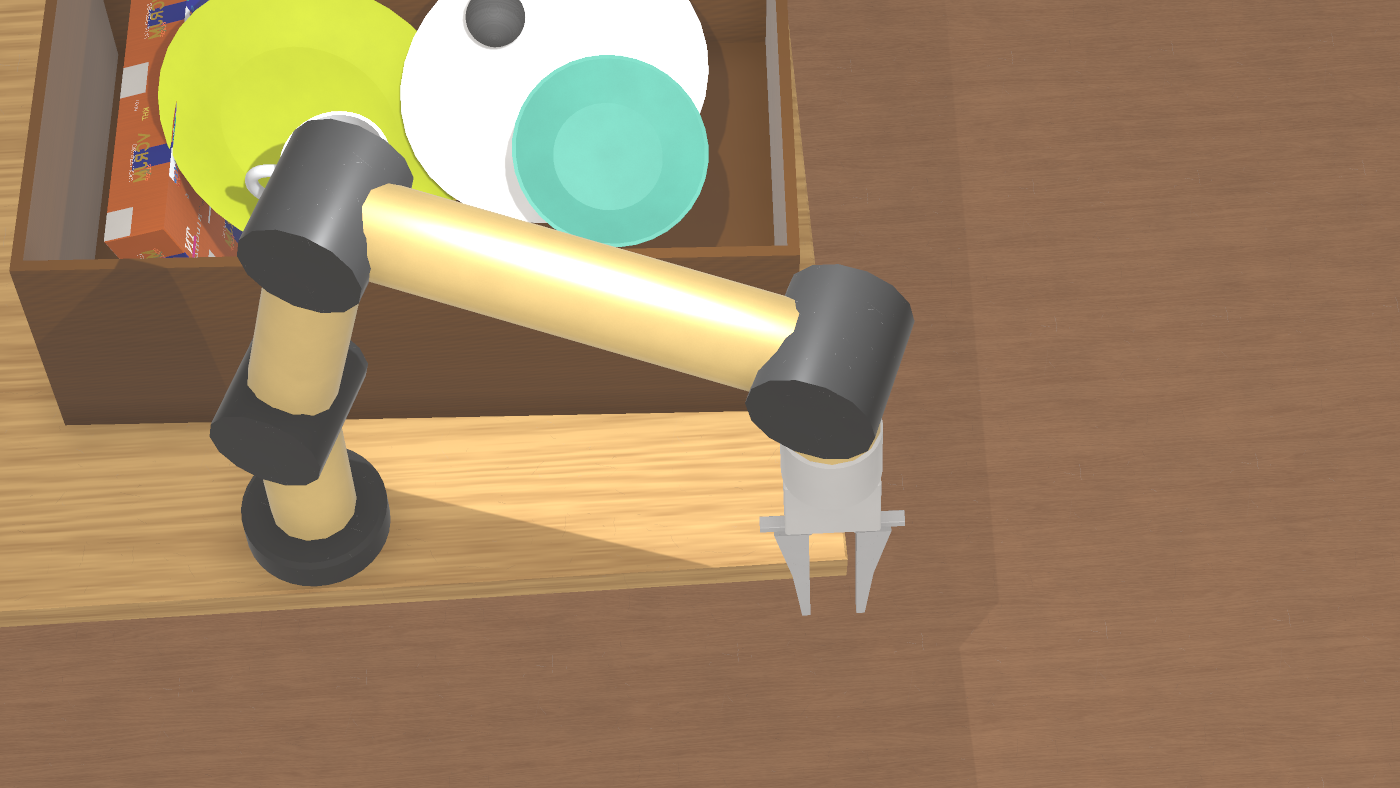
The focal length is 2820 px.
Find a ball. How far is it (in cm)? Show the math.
Position in the image: (495, 21)
Edge pixels: (466, 23), (524, 23)
Size in the image = 524 − 466 = 58 px
Actual size ≈ 4.7 cm
Depth = focal length × actual size / size in the image = 2820 × 4.7 / 58 = 228.5 cm
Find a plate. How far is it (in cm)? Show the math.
Position in the image: (610, 150)
Edge pixels: (516, 121), (705, 176)
Size in the image = √((705 − 516)² + (176 − 121)²) = 197 px
Actual size ≈ 15.6 cm
Depth = focal length × actual size / size in the image = 2820 × 15.6 / 197 = 223.3 cm
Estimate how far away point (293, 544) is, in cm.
222.4
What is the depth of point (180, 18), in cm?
229.0
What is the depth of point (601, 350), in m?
2.251
